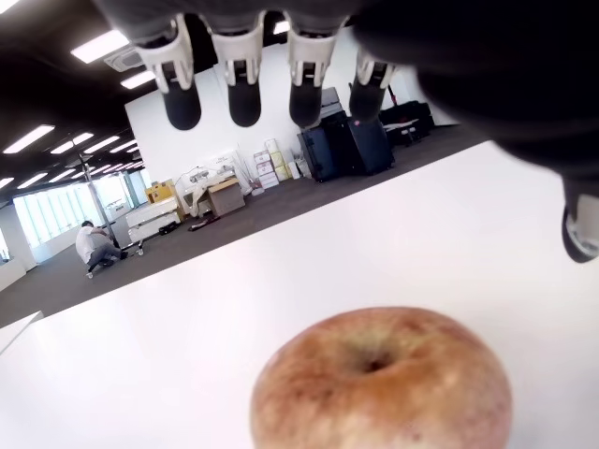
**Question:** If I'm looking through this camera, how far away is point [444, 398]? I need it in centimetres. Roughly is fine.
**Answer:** 8 cm

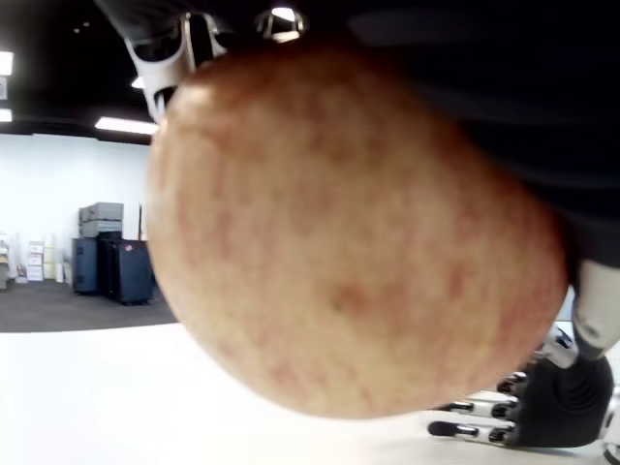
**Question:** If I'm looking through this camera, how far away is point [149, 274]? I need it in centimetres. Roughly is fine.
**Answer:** 370 cm

